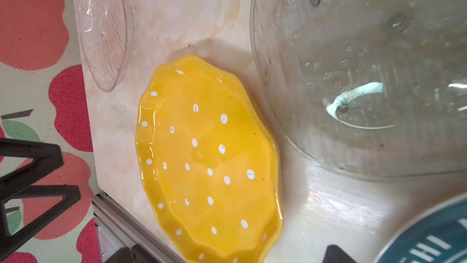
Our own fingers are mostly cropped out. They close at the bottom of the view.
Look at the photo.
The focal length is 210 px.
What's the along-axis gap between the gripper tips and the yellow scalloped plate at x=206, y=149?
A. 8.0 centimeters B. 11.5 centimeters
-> B
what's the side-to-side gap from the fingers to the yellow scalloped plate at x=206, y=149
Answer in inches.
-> 0.7 inches to the left
